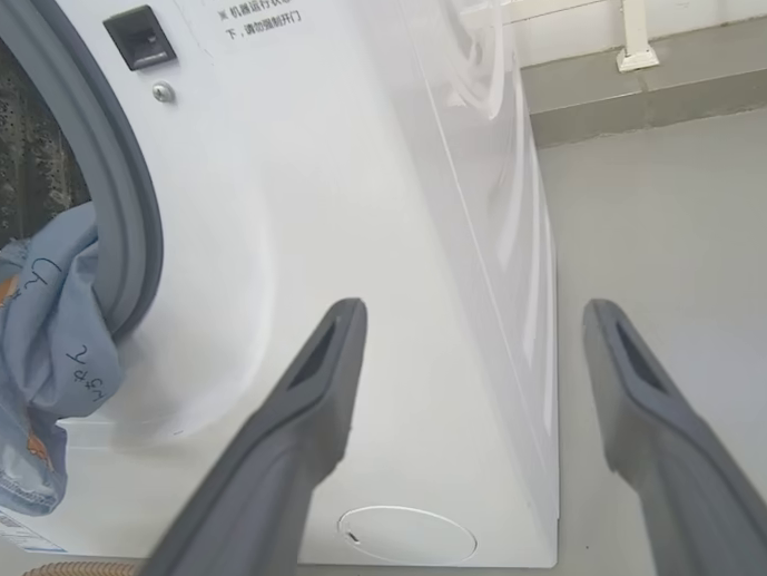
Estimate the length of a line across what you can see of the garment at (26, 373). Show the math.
Physical size: about 15.9 cm
Opposite edges: (5, 248), (51, 511)
Apparent size = sqrt((51 - 5)^2 + (511 - 248)^2) = 267 px
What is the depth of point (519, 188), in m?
0.45
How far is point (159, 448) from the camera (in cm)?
35.1
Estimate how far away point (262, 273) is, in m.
0.25
